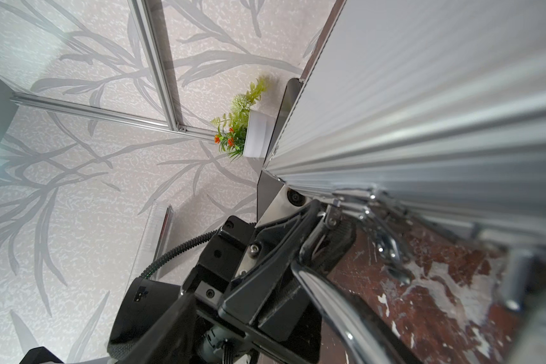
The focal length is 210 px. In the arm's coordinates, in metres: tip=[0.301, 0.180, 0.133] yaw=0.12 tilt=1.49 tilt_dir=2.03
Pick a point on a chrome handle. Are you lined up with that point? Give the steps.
Chrome handle: pixel (326, 286)
Spot straight below the gripper: (496, 324)
Gap right in the picture ~ 0.014 m, ignoring height (the point only appears left of the landing spot because of the viewpoint)
Gap up in the picture ~ 0.003 m
Picture right, in the arm's axes = (cos(yaw), sin(yaw)) = (cos(0.12), sin(0.12)) = (0.993, 0.120)
Picture up, in the arm's axes = (-sin(yaw), cos(yaw)) = (-0.120, 0.993)
Move = gap right * picture right + gap up * picture up = 0.014 * (0.993, 0.120) + 0.003 * (-0.120, 0.993) = (0.014, 0.005) m
Target = tip + move = (0.301, 0.180) + (0.014, 0.005) = (0.315, 0.185) m
Length of the move = sqrt(0.014**2 + 0.005**2) = 0.015 m
Lined up (within 0.02 m)? 0.015 < 0.02, so yes
